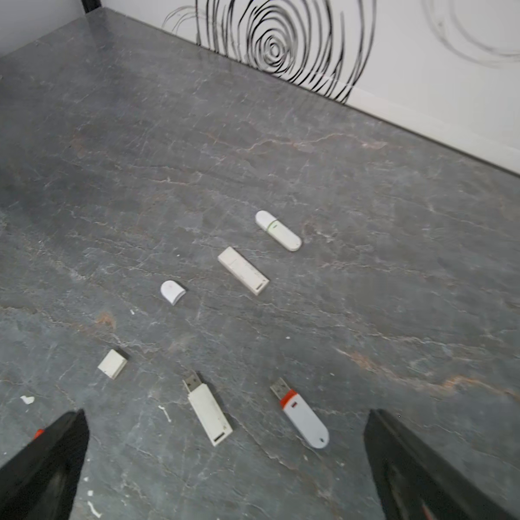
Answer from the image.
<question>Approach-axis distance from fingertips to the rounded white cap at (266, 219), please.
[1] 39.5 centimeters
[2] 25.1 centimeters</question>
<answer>2</answer>
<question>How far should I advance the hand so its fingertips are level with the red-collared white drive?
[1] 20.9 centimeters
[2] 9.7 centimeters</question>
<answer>2</answer>
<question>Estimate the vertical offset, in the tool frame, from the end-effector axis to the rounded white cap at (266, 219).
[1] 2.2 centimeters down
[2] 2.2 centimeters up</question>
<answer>1</answer>
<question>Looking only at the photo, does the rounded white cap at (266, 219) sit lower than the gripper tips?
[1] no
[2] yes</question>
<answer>1</answer>
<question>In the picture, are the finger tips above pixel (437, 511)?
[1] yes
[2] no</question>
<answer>1</answer>
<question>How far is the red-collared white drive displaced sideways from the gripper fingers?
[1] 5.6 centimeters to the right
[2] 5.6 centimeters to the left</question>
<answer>1</answer>
